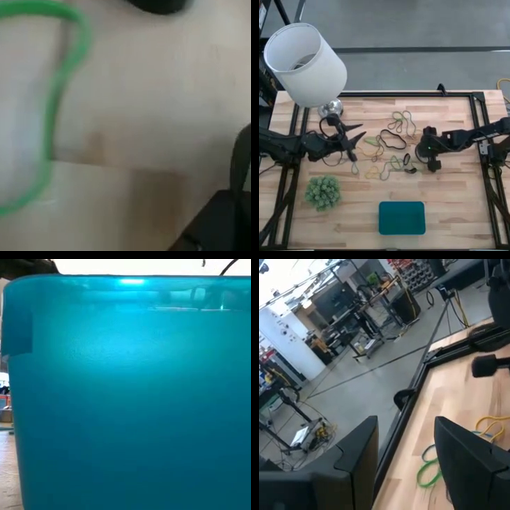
The distance between the lens and pixel 135,53 is 0.114 m.
The distance between the camera and pixel 26,98 comes out to 0.111 m.
Of pixel 137,62 and pixel 221,204, the one nearer the lens is pixel 221,204.
The camera is separated from pixel 220,183 by 0.111 m.
